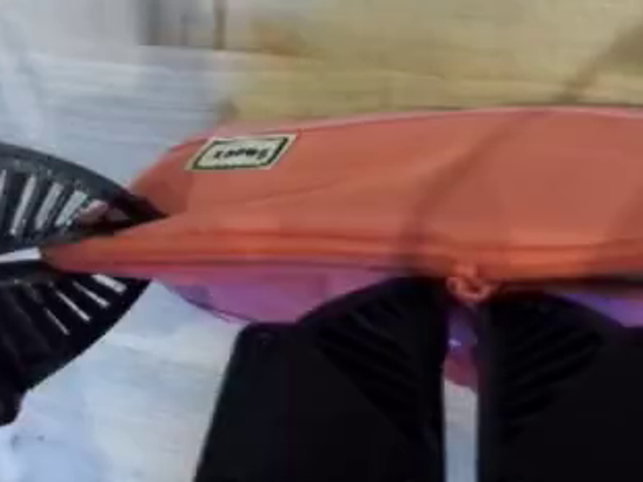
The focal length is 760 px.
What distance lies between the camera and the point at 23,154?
241 millimetres

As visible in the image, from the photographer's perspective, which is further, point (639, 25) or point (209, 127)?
point (209, 127)

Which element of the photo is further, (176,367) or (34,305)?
(176,367)

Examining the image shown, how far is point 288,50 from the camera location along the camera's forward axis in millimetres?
309

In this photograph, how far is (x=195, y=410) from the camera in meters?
0.360

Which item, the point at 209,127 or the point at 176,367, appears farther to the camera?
the point at 176,367

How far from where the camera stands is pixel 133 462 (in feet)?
1.255

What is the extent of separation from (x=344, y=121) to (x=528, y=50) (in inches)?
2.83

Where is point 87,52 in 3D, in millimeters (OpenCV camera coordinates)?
(-101, -83, 355)

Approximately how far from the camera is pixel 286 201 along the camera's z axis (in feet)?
0.737

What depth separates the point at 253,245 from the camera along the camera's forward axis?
0.721 feet

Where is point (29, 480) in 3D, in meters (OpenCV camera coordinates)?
(-0.144, 0.121, 0.416)

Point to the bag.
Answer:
(445, 193)

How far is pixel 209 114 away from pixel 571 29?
0.155m

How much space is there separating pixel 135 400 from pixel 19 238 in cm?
14.9

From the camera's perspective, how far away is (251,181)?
0.819 ft

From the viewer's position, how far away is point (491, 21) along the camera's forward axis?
0.880ft

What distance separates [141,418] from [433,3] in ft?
0.766
